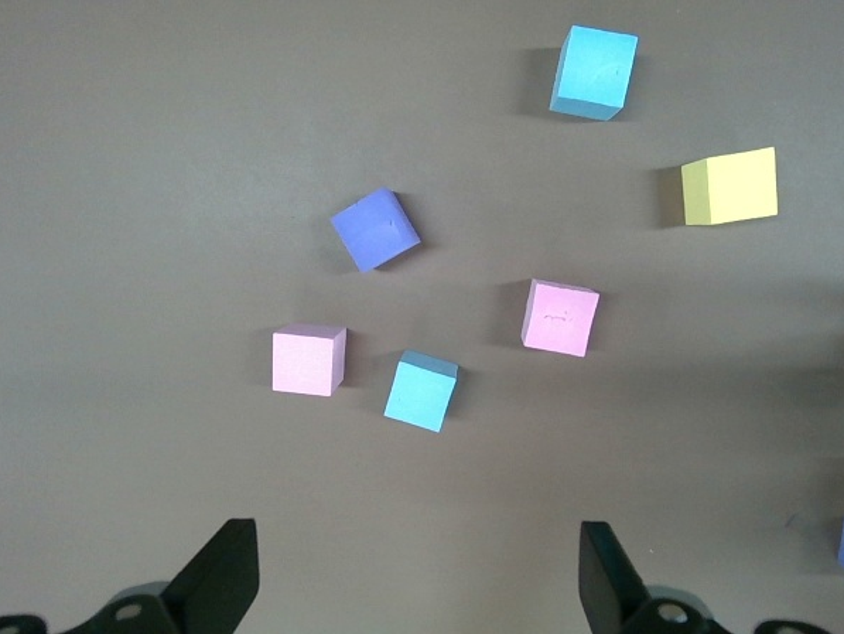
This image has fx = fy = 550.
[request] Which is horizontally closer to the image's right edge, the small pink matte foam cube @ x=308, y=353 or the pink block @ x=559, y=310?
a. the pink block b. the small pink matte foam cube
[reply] a
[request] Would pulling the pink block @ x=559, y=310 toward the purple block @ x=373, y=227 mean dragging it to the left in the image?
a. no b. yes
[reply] b
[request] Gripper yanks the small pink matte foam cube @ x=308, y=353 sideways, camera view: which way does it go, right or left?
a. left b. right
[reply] b
